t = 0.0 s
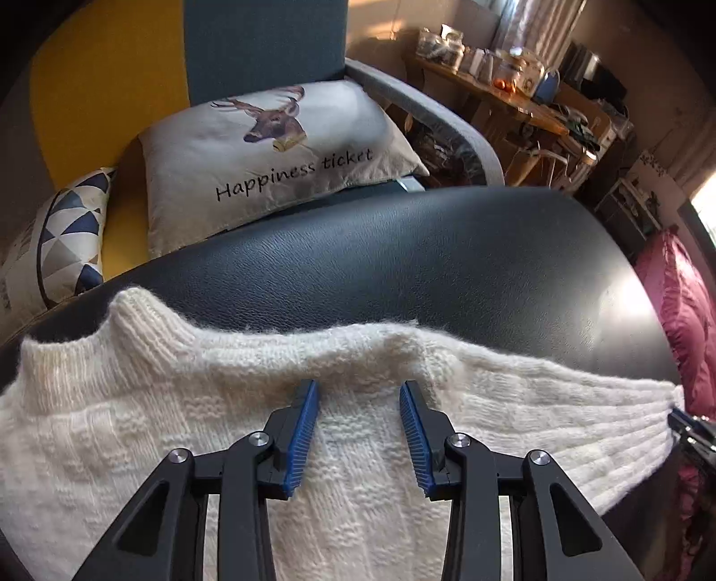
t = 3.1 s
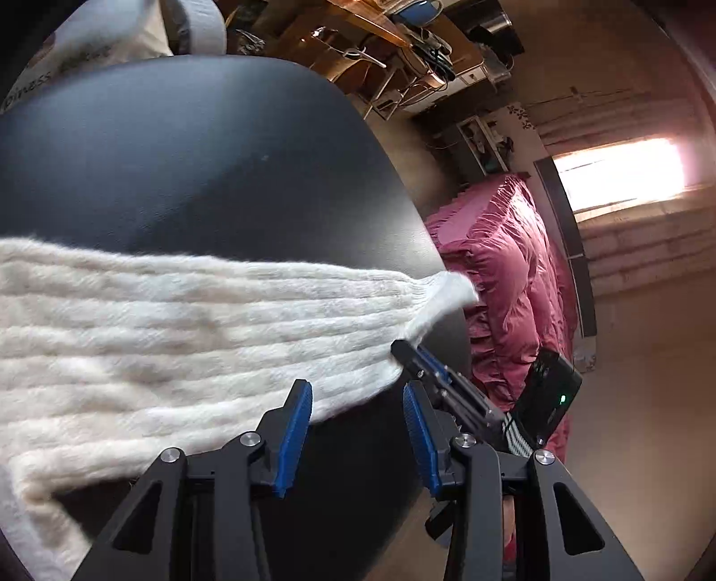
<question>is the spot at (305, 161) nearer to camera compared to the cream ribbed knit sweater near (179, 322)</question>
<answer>No.</answer>
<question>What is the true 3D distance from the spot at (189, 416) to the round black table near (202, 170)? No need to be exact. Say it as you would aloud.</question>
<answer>Seven inches.</answer>
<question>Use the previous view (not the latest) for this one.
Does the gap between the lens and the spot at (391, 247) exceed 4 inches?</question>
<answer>Yes.</answer>
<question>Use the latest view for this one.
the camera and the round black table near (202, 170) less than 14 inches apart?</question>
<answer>Yes.</answer>
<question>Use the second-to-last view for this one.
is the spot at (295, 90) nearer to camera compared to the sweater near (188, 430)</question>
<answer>No.</answer>
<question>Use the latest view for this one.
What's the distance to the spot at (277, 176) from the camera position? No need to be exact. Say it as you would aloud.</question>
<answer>Eight inches.</answer>
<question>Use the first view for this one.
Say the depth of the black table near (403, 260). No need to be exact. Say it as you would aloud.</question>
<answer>Seven inches.</answer>
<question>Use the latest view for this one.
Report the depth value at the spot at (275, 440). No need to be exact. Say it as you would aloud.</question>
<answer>Three inches.</answer>
